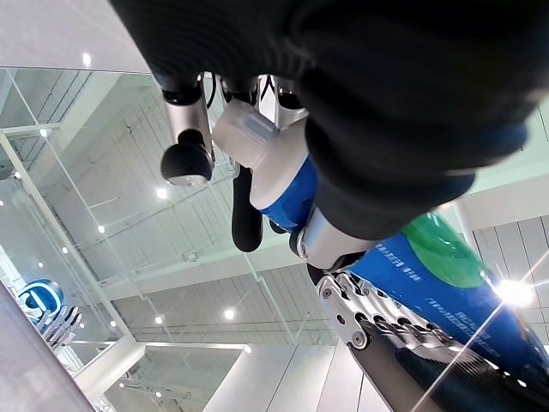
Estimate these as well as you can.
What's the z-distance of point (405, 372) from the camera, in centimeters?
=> 11.7 cm
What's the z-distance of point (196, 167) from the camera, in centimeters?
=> 10.9 cm
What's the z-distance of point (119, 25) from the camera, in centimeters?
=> 40.3 cm
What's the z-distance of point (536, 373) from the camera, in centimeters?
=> 14.1 cm
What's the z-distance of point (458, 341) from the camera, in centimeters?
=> 14.7 cm
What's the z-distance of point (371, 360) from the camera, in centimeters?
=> 12.3 cm
